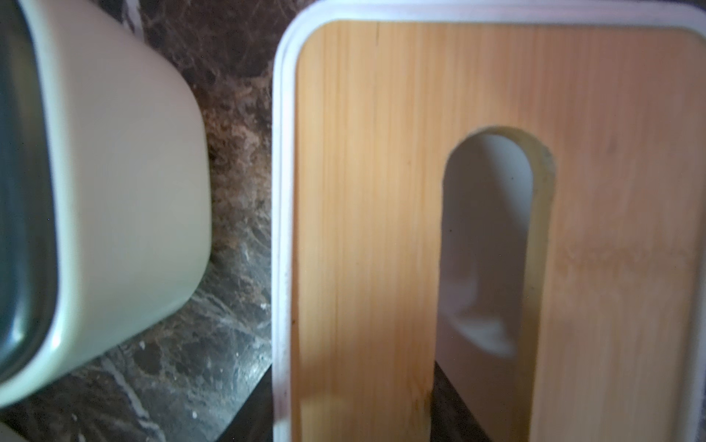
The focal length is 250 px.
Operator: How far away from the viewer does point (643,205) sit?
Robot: About 70 millimetres from the camera.
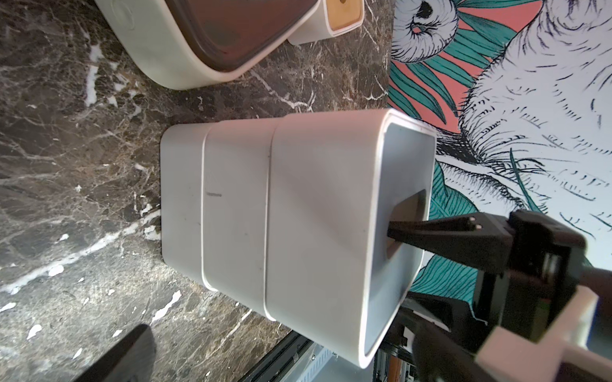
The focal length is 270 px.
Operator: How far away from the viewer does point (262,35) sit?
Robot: About 204 millimetres from the camera.
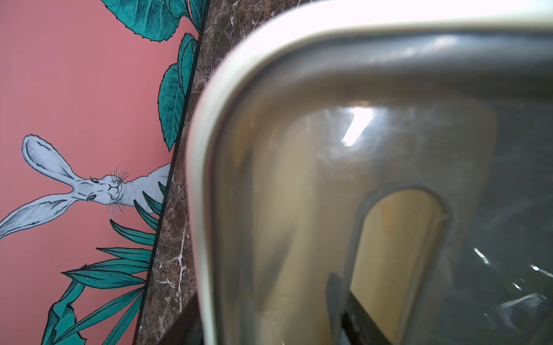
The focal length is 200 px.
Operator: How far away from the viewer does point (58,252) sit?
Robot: About 387 millimetres from the camera.
